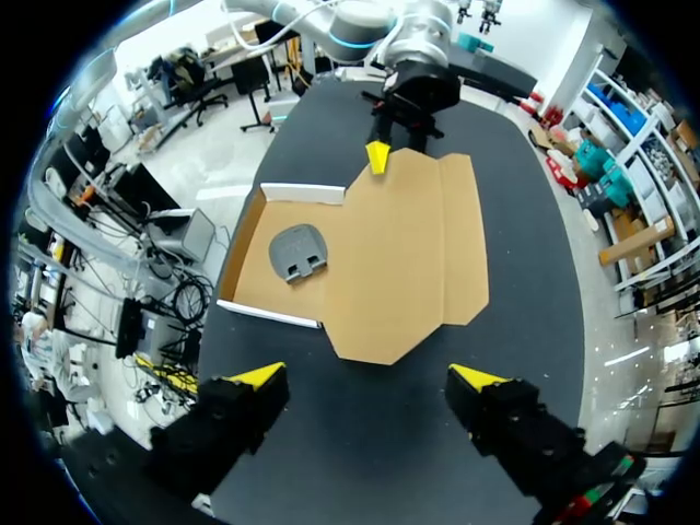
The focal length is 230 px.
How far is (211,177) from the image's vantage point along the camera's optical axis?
131.8 cm

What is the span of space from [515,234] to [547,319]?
0.557 ft

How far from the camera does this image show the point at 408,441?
24.9 centimetres

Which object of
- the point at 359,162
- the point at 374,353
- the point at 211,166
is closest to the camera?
the point at 374,353

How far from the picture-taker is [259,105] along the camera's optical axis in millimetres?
1700

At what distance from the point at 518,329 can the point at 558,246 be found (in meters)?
0.237

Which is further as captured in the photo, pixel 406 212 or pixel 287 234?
pixel 287 234

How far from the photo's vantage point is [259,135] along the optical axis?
1481mm

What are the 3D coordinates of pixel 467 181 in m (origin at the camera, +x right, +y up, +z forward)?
(0.112, 0.110, 0.219)

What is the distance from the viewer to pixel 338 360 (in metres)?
0.281

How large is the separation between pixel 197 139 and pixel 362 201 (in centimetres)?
251.7

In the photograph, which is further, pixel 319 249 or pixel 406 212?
pixel 319 249

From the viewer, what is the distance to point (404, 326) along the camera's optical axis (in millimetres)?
207

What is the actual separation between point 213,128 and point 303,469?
2713 millimetres

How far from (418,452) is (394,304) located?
217mm

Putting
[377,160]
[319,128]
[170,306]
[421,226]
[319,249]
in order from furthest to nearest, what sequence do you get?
1. [170,306]
2. [319,128]
3. [319,249]
4. [377,160]
5. [421,226]

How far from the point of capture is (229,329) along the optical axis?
28.4 cm

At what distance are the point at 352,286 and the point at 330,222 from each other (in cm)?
13.7

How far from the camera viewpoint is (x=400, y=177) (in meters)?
0.269

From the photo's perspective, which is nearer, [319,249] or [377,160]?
[377,160]

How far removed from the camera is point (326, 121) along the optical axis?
17.16 inches

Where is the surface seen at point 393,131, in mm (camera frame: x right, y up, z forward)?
(60, 330, 429)

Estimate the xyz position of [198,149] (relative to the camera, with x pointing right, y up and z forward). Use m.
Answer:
(-1.587, 1.245, 1.464)
